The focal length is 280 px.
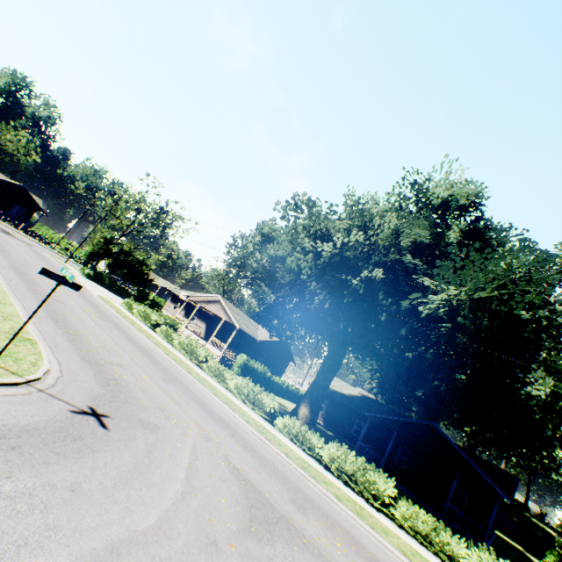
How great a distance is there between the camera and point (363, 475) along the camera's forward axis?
1390cm

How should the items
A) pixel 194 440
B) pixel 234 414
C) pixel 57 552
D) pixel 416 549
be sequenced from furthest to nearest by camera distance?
1. pixel 234 414
2. pixel 416 549
3. pixel 194 440
4. pixel 57 552

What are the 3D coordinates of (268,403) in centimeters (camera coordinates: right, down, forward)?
(-81, 779, 1786)

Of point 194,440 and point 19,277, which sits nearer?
point 194,440

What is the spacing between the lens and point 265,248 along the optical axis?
23.2 m

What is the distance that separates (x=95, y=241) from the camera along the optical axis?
3719 centimetres

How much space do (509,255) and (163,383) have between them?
54.8ft

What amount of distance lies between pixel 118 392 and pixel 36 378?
102 inches

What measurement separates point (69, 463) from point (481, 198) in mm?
24381

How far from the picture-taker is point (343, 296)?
56.7 feet

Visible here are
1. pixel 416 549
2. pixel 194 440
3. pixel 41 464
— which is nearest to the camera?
pixel 41 464

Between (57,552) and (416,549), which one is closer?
(57,552)

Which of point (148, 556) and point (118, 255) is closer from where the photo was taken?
point (148, 556)

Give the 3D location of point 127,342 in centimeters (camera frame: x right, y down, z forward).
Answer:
(-881, 356, 1616)

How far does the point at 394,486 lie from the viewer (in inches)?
858

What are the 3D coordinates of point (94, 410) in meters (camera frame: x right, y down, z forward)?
(-4.80, 3.33, 7.23)

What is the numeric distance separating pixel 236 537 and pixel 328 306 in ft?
41.4

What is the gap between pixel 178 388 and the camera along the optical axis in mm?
13414

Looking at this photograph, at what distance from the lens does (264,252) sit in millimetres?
23078

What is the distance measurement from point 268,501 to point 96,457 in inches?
194

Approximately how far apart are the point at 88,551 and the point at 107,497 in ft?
3.68

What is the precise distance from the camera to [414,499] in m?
21.6

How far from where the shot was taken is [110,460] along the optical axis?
5766mm
